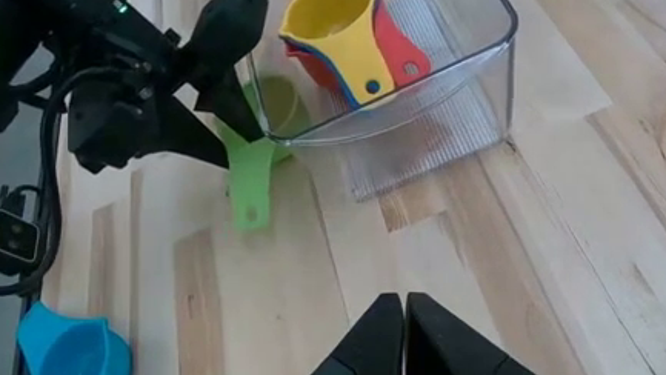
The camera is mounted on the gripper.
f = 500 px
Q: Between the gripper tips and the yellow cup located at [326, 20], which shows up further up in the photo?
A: The yellow cup located at [326, 20] is further up in the photo.
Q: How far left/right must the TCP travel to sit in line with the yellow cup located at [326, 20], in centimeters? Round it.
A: Compared with the fingertips, the yellow cup located at [326, 20] sits off to the side by 3 cm left.
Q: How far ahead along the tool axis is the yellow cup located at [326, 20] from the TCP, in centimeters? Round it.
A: The approach-axis offset between the TCP and the yellow cup located at [326, 20] is 32 cm.
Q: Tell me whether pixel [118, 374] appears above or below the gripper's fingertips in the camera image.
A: Pixel [118, 374] appears below the gripper's fingertips in the camera image.
